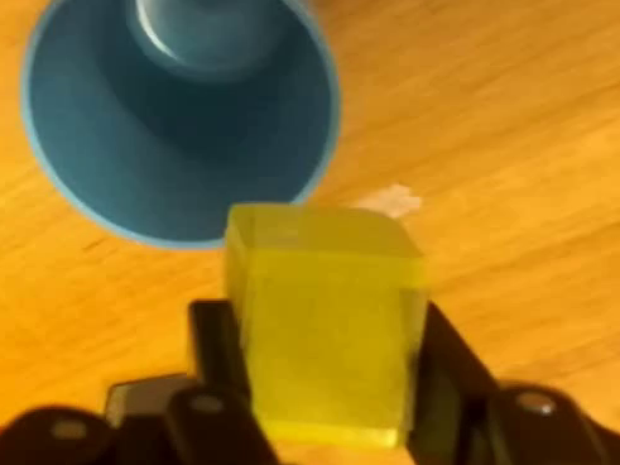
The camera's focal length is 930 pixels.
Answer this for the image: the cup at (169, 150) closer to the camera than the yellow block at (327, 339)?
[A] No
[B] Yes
A
